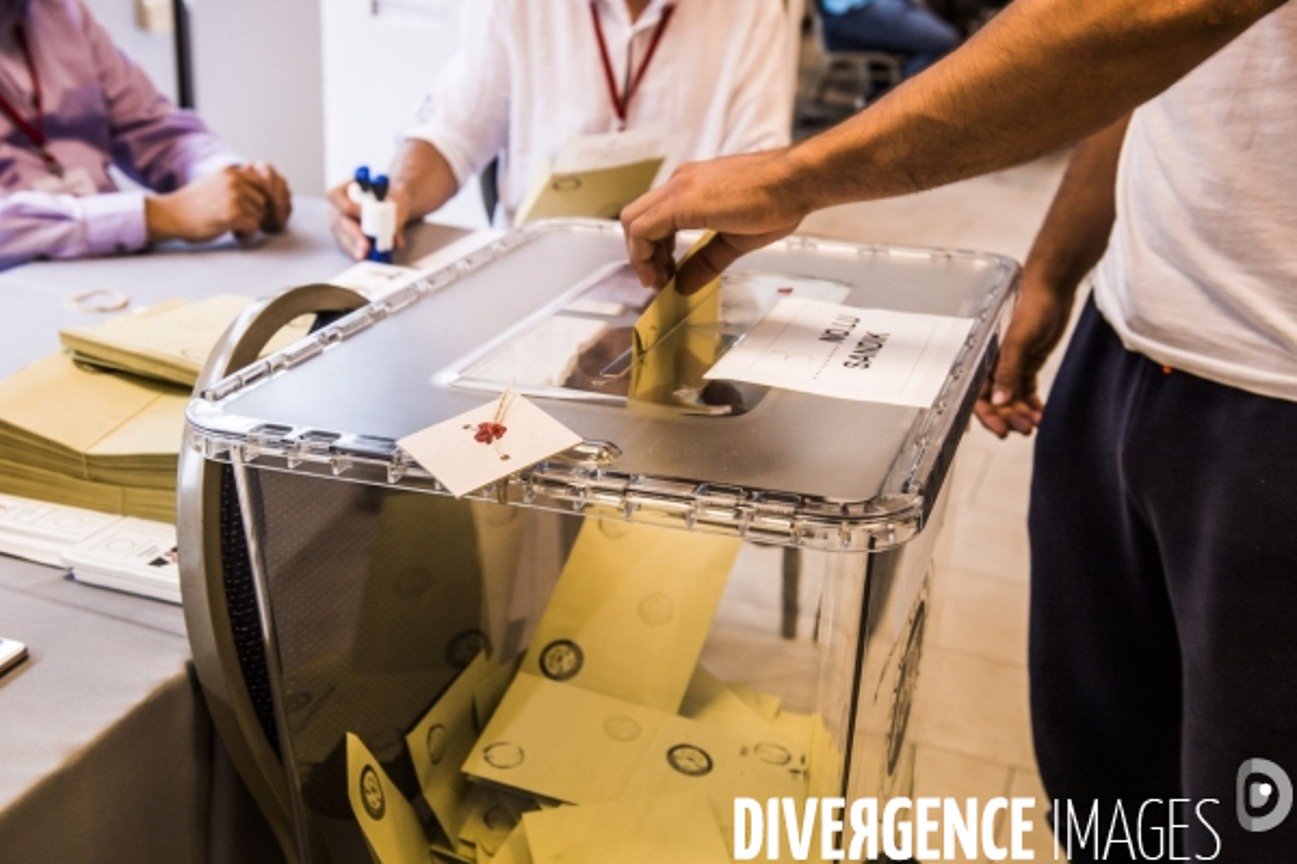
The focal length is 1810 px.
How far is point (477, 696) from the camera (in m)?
1.256
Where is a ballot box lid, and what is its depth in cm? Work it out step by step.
Location: (585, 390)
Opposite edges: (215, 384), (975, 397)
Apparent span = sqrt((975 - 215)^2 + (397 - 384)^2) = 760 px
Physical span: about 43.7 cm
Distance = focal length * physical span / apparent span = 1810 * 43.7 / 760 = 104.1 cm
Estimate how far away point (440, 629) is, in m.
1.245
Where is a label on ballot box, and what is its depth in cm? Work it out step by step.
Location: (847, 351)
Opposite edges: (726, 354), (958, 354)
Apparent span = 958 - 726 = 232 px
Physical span: about 14.4 cm
Distance = focal length * physical span / apparent span = 1810 * 14.4 / 232 = 112.3 cm
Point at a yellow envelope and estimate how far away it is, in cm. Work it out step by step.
Location: (167, 338)
Opposite edges: (63, 345), (308, 321)
Apparent span = sqrt((308 - 63)^2 + (345 - 321)^2) = 246 px
Physical span: about 18.3 cm
Distance = focal length * physical span / apparent span = 1810 * 18.3 / 246 = 134.6 cm
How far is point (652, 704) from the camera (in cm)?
127.6
